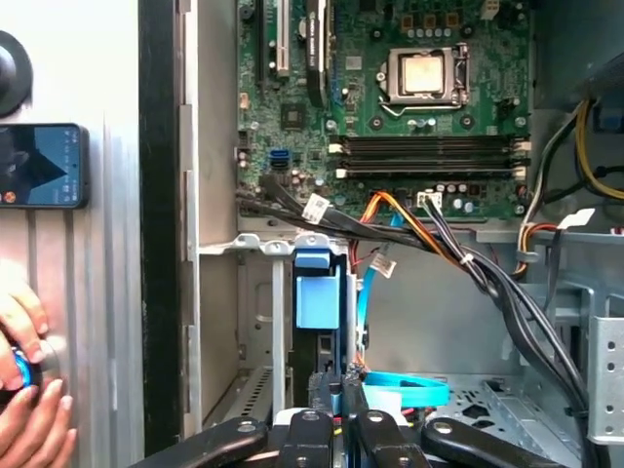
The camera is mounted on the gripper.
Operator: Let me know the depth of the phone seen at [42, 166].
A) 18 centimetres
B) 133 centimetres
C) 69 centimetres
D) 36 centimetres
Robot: D) 36 centimetres
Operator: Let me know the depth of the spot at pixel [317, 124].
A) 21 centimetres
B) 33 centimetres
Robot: B) 33 centimetres
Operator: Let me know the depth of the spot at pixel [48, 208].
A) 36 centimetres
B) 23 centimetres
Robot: A) 36 centimetres
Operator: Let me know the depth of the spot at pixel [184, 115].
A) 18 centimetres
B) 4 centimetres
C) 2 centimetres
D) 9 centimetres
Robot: A) 18 centimetres
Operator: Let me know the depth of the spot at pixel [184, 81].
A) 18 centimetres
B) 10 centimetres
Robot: A) 18 centimetres
